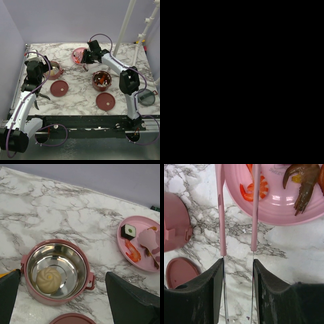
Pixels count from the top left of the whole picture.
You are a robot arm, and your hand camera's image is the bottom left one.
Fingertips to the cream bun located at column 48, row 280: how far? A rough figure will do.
approx. 21 centimetres
